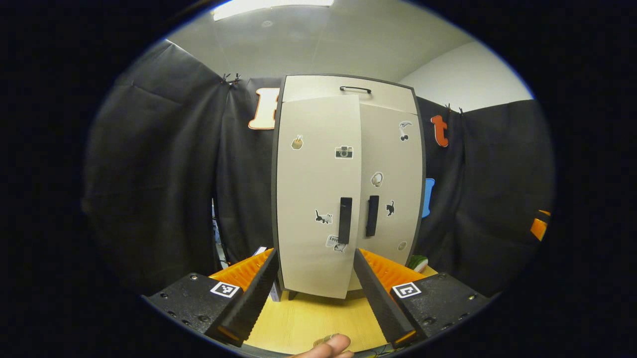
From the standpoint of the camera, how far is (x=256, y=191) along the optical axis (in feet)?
2.681

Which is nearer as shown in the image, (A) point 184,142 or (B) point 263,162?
(A) point 184,142

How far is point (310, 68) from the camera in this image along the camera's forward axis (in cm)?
170.2

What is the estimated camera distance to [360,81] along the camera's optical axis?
0.454 metres

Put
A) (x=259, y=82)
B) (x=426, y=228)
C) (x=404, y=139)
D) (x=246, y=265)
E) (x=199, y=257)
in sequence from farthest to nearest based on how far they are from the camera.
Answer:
(x=426, y=228)
(x=259, y=82)
(x=199, y=257)
(x=404, y=139)
(x=246, y=265)

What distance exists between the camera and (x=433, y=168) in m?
0.832

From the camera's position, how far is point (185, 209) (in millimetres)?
482

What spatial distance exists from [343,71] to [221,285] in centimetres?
249.4

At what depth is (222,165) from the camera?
0.741 meters

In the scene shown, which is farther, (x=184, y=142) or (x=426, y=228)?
(x=426, y=228)

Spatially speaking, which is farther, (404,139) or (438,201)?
(438,201)

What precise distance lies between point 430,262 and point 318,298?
949 mm

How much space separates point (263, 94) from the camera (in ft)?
2.478

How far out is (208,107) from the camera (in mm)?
585

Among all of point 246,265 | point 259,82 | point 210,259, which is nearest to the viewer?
point 246,265

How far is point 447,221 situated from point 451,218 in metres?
0.052

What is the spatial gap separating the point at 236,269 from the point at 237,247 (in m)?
0.898

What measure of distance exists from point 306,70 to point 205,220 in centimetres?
235.3

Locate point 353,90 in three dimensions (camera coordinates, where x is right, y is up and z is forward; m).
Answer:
(0.121, 0.353, 0.454)

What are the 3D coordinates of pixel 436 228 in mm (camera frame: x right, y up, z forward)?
(844, -380, 851)

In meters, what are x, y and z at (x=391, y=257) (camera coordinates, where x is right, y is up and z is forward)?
(0.267, -0.312, 0.466)

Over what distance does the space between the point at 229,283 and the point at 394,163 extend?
501 millimetres

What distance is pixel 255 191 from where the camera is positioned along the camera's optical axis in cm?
81.6
